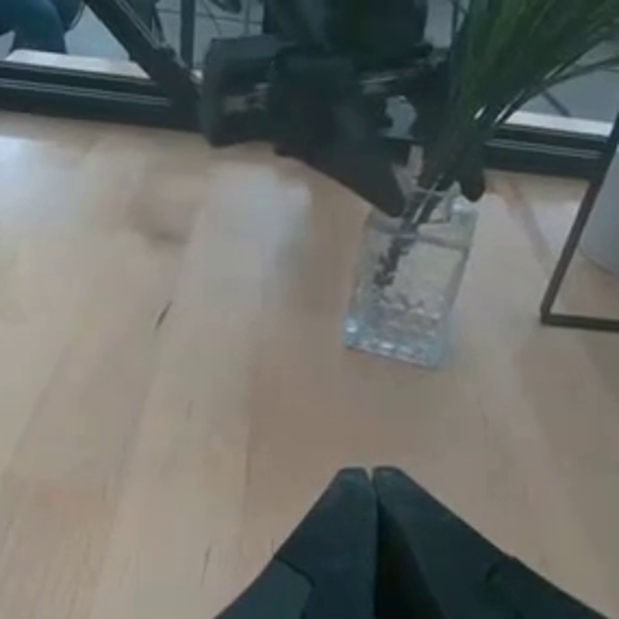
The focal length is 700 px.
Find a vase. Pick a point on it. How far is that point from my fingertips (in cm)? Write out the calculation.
Where the fingertips would meet: at (376, 507), depth ~ 10.9 cm
Vase: at (418, 246), depth ~ 34.9 cm
Ahead = object depth - fingertip depth = 34.9 - 10.9 = 24.0 cm
Right of the fingertips ~ 4.4 cm
Down from the fingertips ~ -8.9 cm
Total distance = sqrt(ahead**2 + right**2 + down**2) = sqrt(24.0**2 + 4.4**2 + (-8.9)**2) = 26.0 cm
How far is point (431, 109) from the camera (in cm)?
34.2
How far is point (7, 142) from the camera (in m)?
0.52
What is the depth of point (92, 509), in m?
0.27
